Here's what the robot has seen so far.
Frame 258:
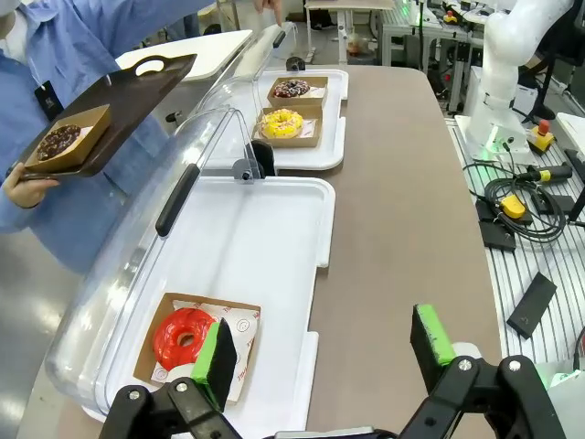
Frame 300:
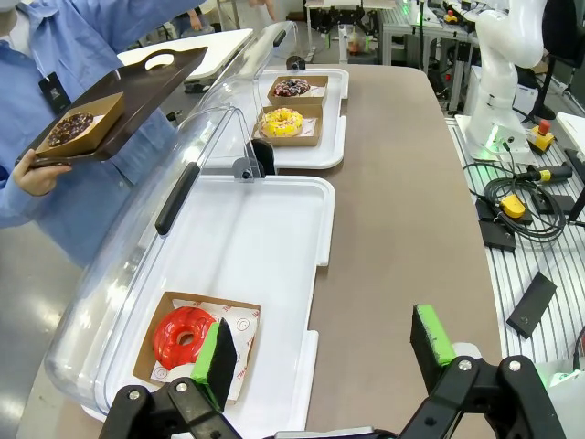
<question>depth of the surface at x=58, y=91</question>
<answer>approx. 46 centimetres</answer>
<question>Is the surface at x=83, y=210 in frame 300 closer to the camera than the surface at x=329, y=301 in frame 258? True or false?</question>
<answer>false</answer>
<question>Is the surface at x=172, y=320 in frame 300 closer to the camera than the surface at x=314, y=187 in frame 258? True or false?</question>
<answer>true</answer>
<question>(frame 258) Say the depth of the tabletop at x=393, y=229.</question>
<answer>approx. 54 centimetres</answer>
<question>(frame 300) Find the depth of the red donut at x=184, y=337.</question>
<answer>approx. 39 centimetres</answer>
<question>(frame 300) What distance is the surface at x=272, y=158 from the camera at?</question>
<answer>approx. 59 centimetres</answer>
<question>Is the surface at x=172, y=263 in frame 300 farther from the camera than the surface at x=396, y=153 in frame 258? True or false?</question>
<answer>false</answer>
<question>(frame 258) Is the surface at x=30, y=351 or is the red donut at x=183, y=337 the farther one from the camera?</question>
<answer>the surface at x=30, y=351</answer>
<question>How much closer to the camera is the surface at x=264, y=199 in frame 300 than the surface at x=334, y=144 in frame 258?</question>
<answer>13 centimetres</answer>
